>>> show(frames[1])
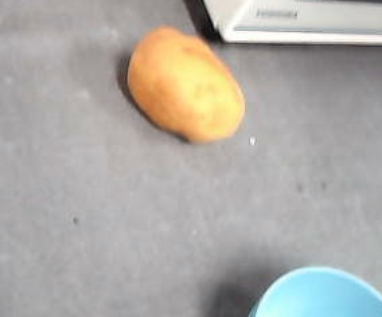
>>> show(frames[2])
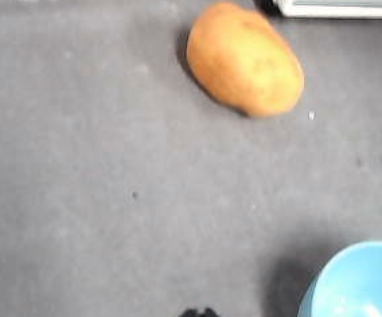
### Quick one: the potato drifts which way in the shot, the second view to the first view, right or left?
Left

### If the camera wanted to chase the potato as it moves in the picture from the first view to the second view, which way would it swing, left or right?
Right

